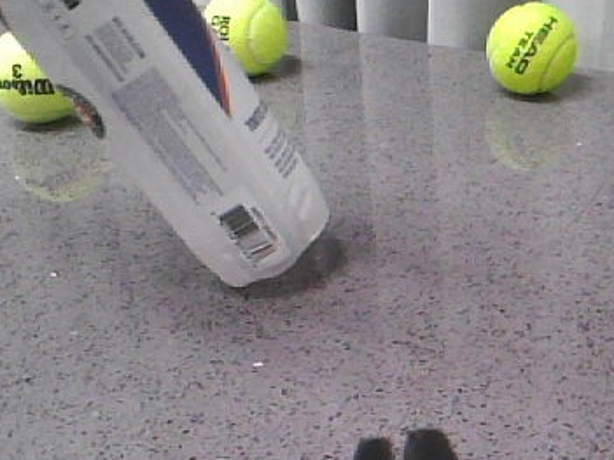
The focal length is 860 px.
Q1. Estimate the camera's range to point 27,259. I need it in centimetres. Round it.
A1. Approximately 50cm.

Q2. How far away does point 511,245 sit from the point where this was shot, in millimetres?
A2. 465mm or so.

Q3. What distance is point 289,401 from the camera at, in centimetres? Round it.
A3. 37cm or so.

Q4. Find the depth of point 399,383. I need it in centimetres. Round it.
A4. Its depth is about 38cm.

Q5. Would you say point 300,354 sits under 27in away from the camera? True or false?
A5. true

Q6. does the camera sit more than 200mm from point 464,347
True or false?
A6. true

